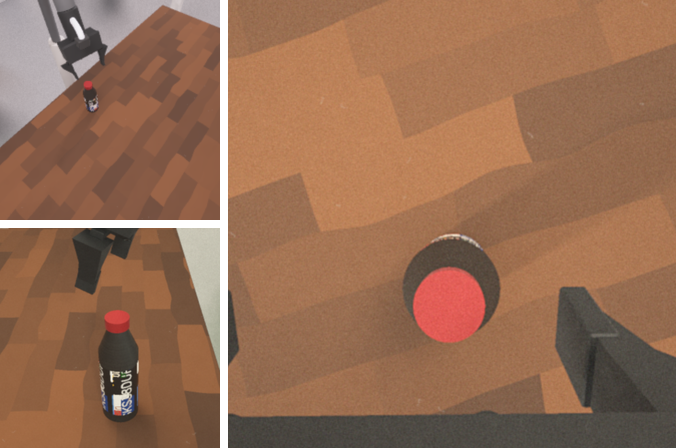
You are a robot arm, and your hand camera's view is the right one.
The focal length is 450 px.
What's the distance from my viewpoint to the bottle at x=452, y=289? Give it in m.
0.190m.

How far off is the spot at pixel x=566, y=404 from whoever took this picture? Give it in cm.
35.0cm.

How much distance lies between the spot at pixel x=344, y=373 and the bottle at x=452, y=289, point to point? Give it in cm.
20.3cm.

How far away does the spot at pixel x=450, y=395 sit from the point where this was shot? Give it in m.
0.351m.

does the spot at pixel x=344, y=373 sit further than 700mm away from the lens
No.

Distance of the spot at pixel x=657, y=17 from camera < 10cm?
No.

